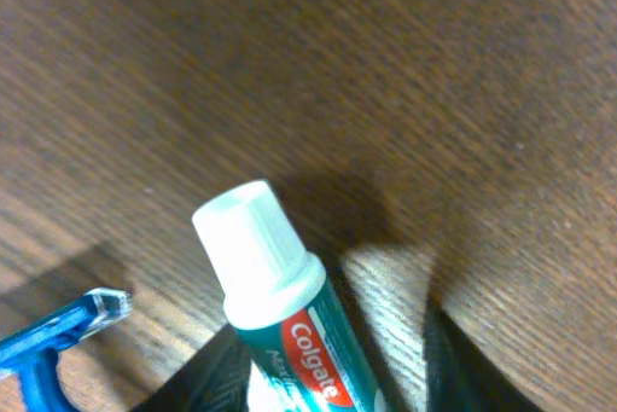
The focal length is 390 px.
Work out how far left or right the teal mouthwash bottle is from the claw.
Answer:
Left 0.007 m
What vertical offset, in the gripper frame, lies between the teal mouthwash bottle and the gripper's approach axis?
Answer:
Up 0.019 m
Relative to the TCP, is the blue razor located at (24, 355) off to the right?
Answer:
No
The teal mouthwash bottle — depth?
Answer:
0.075 m
